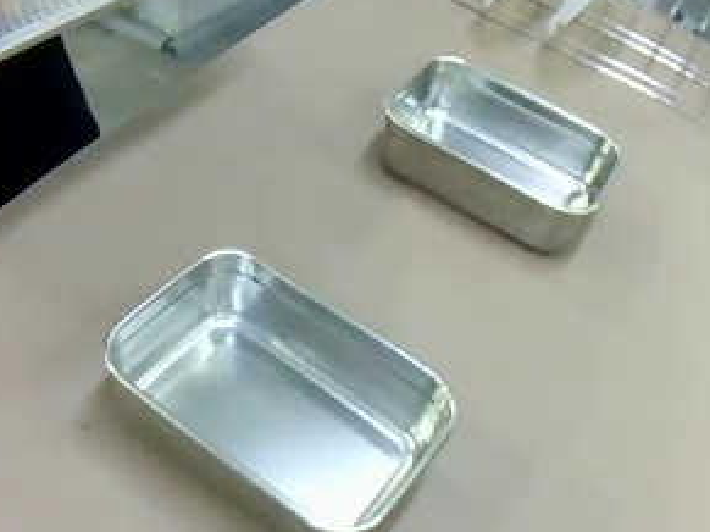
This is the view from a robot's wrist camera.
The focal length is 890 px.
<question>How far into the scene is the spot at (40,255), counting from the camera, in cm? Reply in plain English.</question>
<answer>The spot at (40,255) appears at a camera distance of 58.1 centimetres.</answer>
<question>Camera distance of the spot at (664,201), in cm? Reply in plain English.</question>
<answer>Relative to the camera, the spot at (664,201) sits at a depth of 78.3 centimetres.</answer>
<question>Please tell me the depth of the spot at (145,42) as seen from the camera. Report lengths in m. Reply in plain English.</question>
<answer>Measured from the camera, the spot at (145,42) is 2.331 metres away.</answer>
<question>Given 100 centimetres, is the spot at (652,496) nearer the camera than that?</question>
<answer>Yep.</answer>
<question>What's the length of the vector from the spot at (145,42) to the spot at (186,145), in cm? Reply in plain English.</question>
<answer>The distance from the spot at (145,42) to the spot at (186,145) is 177.6 centimetres.</answer>
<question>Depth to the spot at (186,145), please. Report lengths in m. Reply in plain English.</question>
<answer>The spot at (186,145) is at a depth of 0.689 metres.</answer>
